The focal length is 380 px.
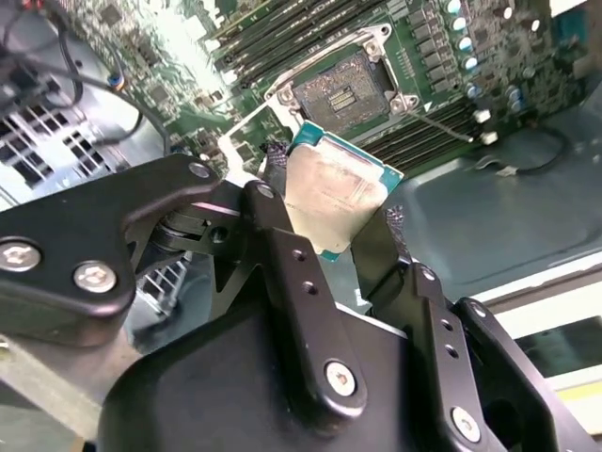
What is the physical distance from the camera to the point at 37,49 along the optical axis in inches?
10.45

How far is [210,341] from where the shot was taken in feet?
0.211

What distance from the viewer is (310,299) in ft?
0.247

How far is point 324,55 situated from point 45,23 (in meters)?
0.200

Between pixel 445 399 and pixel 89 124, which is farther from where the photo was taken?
pixel 89 124

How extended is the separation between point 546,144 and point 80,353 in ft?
1.013

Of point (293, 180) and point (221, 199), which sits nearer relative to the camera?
point (221, 199)

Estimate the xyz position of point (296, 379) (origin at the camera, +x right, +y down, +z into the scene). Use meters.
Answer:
(0.000, 0.026, 0.061)

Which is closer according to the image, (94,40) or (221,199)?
(221,199)

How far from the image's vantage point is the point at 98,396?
56 millimetres

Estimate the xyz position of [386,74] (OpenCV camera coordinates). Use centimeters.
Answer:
(6.4, -10.9, 27.3)

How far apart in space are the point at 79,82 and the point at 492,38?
0.980 ft

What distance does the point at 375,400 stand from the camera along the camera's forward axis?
0.230ft

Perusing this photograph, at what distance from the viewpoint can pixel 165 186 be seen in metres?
0.091

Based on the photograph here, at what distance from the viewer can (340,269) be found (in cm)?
28.7

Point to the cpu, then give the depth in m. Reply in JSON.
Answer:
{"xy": [332, 188], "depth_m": 0.144}

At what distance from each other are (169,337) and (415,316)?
28.9 cm

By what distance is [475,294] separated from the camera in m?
0.202
